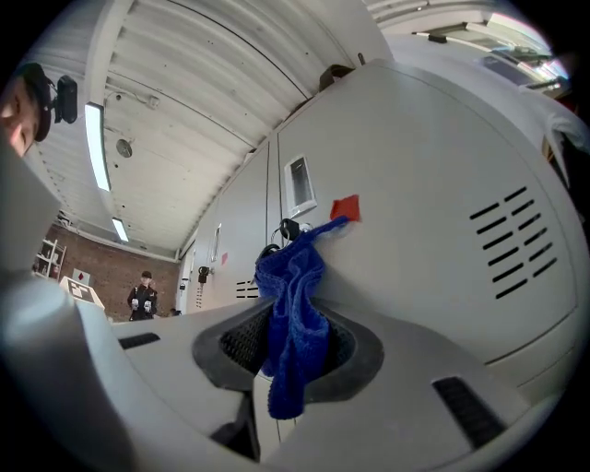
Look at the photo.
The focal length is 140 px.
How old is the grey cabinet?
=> Can't tell the cabinet's age from a photo.
If you stretched a string from pixel (268, 169) straight to the blue cloth at (293, 314), how long would it be? Use a full sentence.
=> The estimated distance from the blue cloth at (293, 314) to pixel (268, 169) is 25.7 cm.
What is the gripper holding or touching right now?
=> A blue cloth.
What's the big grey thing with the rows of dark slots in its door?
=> It looks like a metal cabinet or locker with vent slots.
Is the gap between the camera and the red tag at (346, 207) smaller than 6.5 cm? (yes/no)
=> no
How far does the camera sit from pixel (314, 208)? Use a full sentence.
=> Measured from the camera, pixel (314, 208) is 15.5 cm away.
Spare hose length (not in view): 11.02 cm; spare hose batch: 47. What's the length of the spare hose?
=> 11.02 cm
